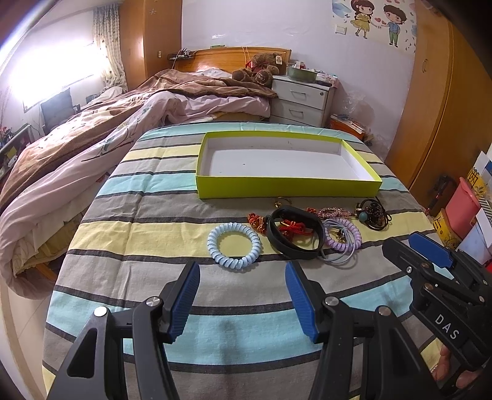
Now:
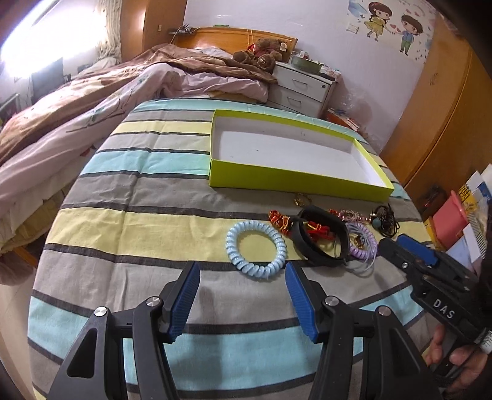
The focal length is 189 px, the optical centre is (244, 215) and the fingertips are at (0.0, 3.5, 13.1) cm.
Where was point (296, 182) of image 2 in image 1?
[279, 186]
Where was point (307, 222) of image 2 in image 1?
[282, 221]
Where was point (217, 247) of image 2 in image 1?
[201, 246]
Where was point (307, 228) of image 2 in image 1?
[280, 226]
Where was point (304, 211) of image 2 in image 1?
[278, 212]
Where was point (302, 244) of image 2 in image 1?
[275, 240]
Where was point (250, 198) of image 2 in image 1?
[233, 205]
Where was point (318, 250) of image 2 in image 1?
[291, 245]
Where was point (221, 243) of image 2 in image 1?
[204, 243]
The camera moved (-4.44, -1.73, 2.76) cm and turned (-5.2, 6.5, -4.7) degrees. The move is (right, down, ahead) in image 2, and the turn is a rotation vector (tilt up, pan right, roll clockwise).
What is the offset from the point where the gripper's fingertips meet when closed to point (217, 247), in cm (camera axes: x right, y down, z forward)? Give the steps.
In image 1: (201, 246)
Lens distortion: small
Corrected for the turn = (201, 246) rotated by (5.2, -6.5, 4.7) degrees = (177, 225)
Disparity in x = 177 - 217 = -40 px
Pixels from centre = 177 - 244 = -67 px
Depth = (focal length * move right - pixels from centre * move ahead) / disparity = (189 * (-4.44) - (-67) * 2.76) / (-40) = (-839.16 - (-184.92)) / (-40) = -654.24 / (-40) = 16.4 cm
Right of the camera = (x - centre x) * depth / focal length = (217 - 244) * 16.4 / 189 = -2.3 cm
Down from the camera = (y - centre y) * depth / focal length = (247 - 215) * 16.4 / 189 = 2.8 cm
Offset = (right, down, depth) - fingertips = (-2.3, 2.8, 16.4) - (0.0, 3.5, 13.1) = (-2.3, -0.7, 3.3) cm
Between the fingers? no
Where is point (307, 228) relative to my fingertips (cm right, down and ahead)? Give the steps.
In image 1: (280, 226)
Lens distortion: small
Corrected for the turn = (280, 226) rotated by (5.2, -6.5, 4.7) degrees = (258, 211)
Disparity in x = 258 - 307 = -49 px
Pixels from centre = 258 - 244 = 14 px
Depth = (focal length * move right - pixels from centre * move ahead) / disparity = (189 * (-4.44) - 14 * 2.76) / (-49) = (-839.16 - 38.64) / (-49) = -877.8 / (-49) = 17.9 cm
Right of the camera: about 6.2 cm
Down from the camera: about 1.3 cm
Offset = (right, down, depth) - fingertips = (6.2, 1.3, 17.9) - (0.0, 3.5, 13.1) = (6.2, -2.2, 4.8) cm
Between the fingers? no
